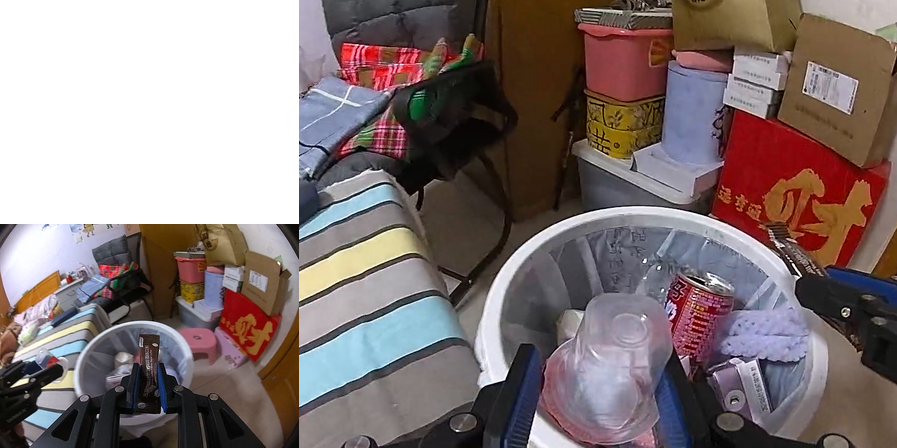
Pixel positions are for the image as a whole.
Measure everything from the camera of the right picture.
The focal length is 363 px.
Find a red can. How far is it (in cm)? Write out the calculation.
Location: (700, 318)
Endpoints: (666, 303), (716, 328)
Size in pixels = sqrt((716 - 666)^2 + (328 - 303)^2) = 56 px
True size: about 4.1 cm
Depth = focal length * true size / size in pixels = 363 * 4.1 / 56 = 26.6 cm
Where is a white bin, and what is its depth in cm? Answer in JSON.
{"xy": [508, 276], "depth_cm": 25.0}
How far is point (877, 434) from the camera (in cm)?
57.6
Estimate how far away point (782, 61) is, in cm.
60.4
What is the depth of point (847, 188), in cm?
62.1
